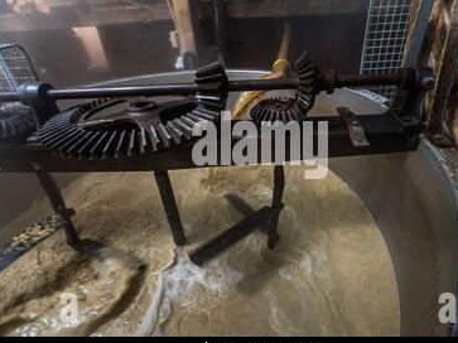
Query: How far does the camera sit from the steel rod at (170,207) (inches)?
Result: 41.7in
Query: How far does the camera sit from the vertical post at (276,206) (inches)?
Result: 42.8in
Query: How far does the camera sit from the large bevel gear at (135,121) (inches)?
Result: 30.4in
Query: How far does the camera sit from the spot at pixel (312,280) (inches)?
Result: 41.4in
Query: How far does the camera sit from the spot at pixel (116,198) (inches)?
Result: 56.3in
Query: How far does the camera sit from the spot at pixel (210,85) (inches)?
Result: 31.3in
